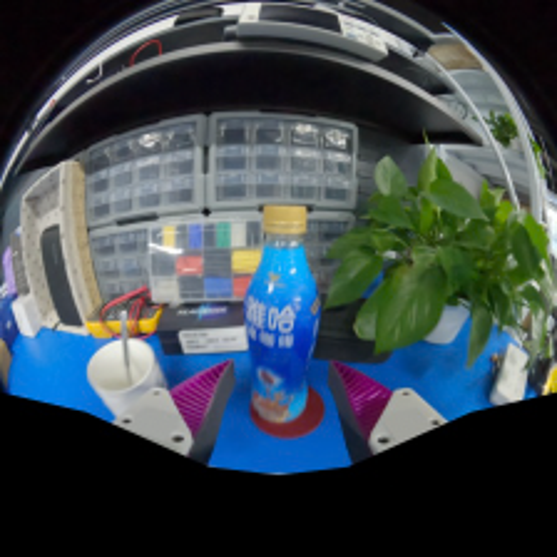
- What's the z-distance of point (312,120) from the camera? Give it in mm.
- I'd estimate 319 millimetres.
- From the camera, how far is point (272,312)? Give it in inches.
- Roughly 5.6 inches from the viewpoint.
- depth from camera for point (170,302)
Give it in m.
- The depth is 0.336 metres.
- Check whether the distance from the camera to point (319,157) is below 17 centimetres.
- no
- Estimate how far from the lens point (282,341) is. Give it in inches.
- Looks like 5.9 inches.
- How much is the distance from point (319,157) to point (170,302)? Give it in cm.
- Approximately 36.9 centimetres.
